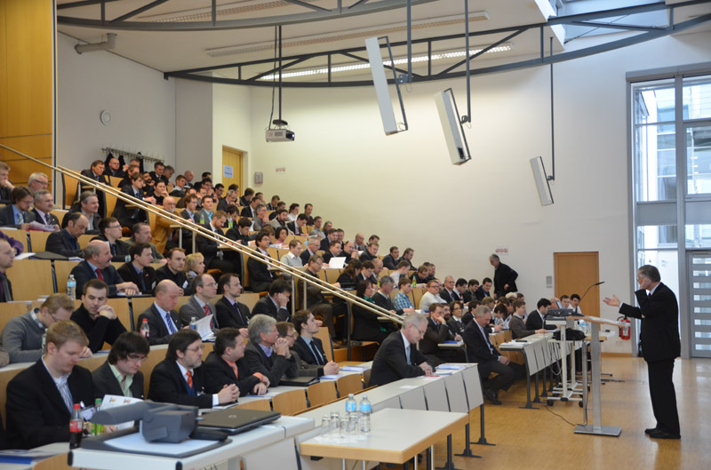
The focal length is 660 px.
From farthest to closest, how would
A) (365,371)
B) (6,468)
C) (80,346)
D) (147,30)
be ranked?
1. (147,30)
2. (365,371)
3. (80,346)
4. (6,468)

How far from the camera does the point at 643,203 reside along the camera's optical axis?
1291cm

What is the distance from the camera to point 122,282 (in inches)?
229

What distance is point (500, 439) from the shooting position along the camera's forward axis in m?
6.21

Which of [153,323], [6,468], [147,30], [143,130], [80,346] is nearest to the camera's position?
[6,468]

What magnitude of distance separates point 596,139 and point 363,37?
5068 mm

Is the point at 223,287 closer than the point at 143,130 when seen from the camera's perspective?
Yes

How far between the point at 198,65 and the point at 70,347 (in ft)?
37.2

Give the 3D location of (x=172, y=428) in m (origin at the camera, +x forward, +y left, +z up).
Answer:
(2.11, 0.59, -0.62)

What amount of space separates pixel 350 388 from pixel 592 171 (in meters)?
9.42

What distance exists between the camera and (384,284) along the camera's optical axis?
9.12 meters

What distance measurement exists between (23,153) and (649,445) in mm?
8259

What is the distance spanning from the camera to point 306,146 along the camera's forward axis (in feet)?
50.2

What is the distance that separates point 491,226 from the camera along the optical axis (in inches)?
543

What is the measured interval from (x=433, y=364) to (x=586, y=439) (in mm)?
1597

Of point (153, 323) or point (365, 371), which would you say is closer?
point (153, 323)

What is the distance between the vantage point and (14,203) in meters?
6.66

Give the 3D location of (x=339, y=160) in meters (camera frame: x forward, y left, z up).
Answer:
(15.02, 0.38, 1.71)

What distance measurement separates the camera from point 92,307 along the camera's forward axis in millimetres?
4398

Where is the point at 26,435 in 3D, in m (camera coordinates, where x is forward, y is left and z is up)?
(3.22, 1.62, -0.99)

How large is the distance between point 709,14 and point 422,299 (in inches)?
283

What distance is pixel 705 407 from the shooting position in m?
7.58

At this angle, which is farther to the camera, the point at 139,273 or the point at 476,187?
the point at 476,187
